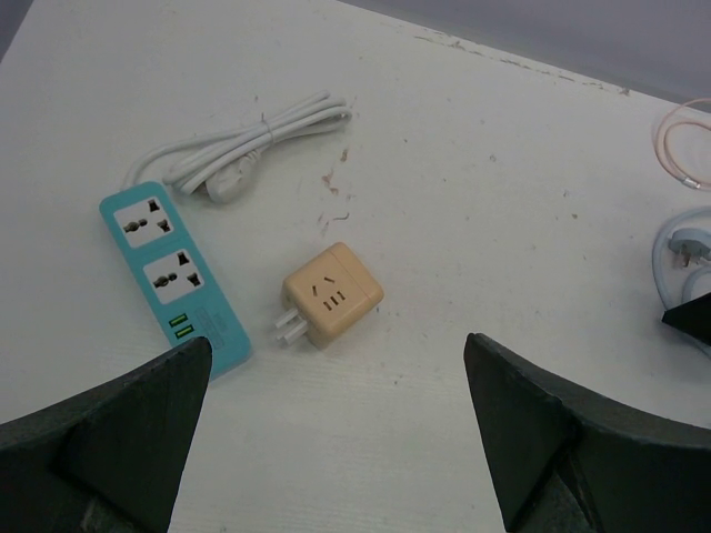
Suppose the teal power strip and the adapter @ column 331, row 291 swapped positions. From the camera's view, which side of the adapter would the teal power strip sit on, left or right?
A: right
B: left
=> A: right
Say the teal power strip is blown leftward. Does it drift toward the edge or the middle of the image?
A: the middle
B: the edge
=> B: the edge
